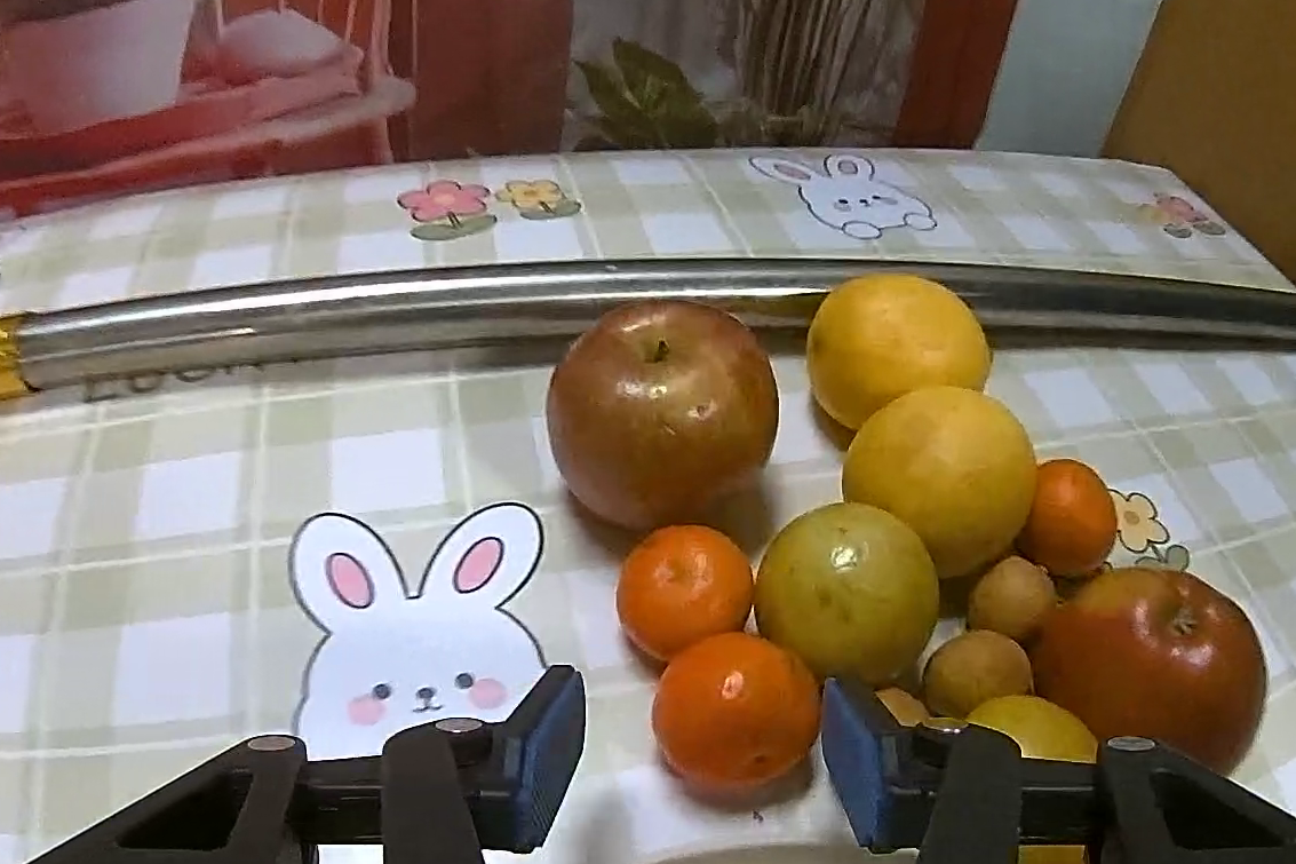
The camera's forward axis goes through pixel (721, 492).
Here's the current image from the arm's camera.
> How is the tangerine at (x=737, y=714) positioned relative to the camera? Give its x, y, z in cm, where the axes are x right, y down, z forward.
(0.8, 5.1, 18.4)
